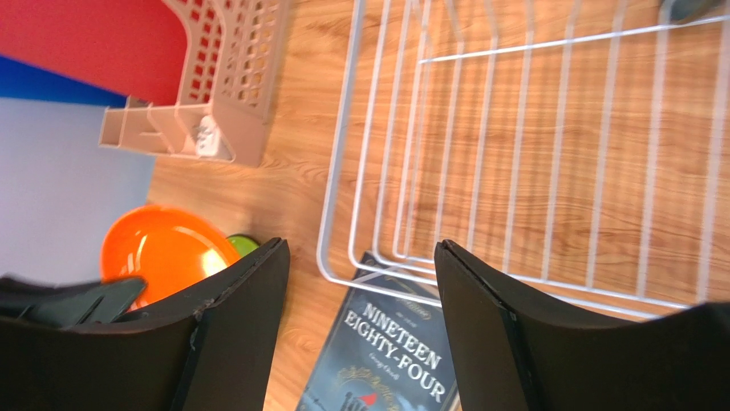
Prompt: If each half of the frame held a separate inventory, which half's inventory, right or left, would be missing the dish rack at pixel (533, 113)?
Response: left

Prompt: If the orange plate at pixel (163, 246) were pushed directly away from the centre of the photo, which way would it move in the image, right or left?
Response: left

